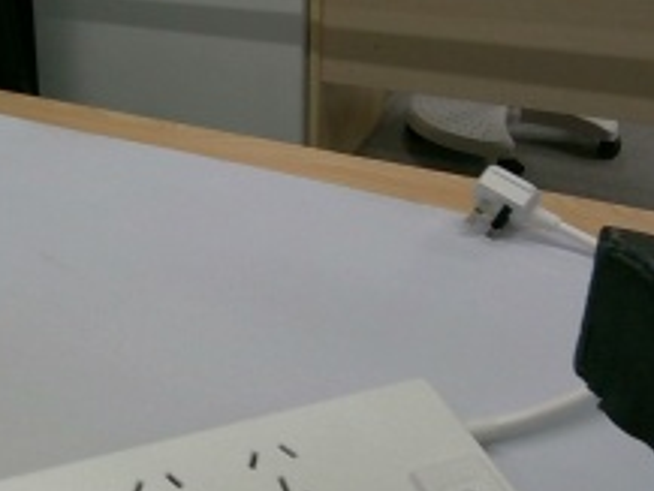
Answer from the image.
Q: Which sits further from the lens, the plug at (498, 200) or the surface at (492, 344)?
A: The plug at (498, 200)
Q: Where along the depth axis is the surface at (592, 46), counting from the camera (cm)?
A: 137.0 centimetres
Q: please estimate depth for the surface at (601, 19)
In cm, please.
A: 133.9 centimetres
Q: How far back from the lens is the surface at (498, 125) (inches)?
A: 76.4 inches
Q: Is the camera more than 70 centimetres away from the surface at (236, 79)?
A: Yes
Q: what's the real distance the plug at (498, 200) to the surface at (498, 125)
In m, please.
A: 1.592 metres
